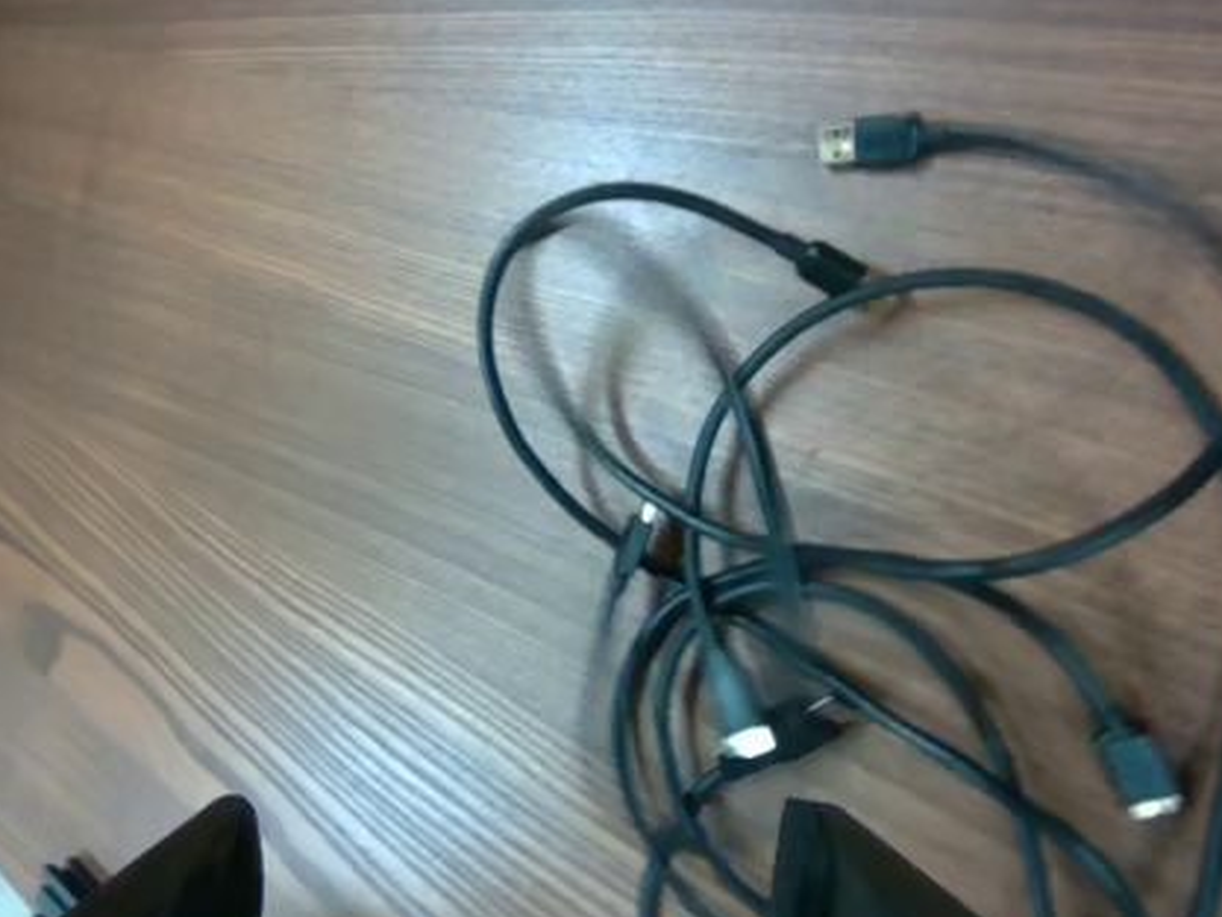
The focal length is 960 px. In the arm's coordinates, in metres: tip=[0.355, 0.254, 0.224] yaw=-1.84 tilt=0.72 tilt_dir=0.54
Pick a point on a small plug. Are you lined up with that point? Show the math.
Small plug: at (1138, 768)
Spot straight below the gripper: (944, 645)
Offset right in the image ≈ 0.051 m
Offset up in the image ≈ -0.030 m
Image right, in the arm's axes = (cos(yaw), sin(yaw)) = (cos(-1.84), sin(-1.84)) = (-0.266, -0.964)
Image up, in the arm's axes = (-sin(yaw), cos(yaw)) = (0.964, -0.266)
Move = offset right × image right + offset up × image up = 0.051 × (-0.266, -0.964) + (-0.030) × (0.964, -0.266) = (-0.042, -0.041) m
Target = tip + move = (0.355, 0.254) + (-0.042, -0.041) = (0.313, 0.213) m
Length of the move = √((-0.042)² + (-0.041)²) = 0.059 m
Lined up (within 0.02 m)? 0.059 ≥ 0.02, so no
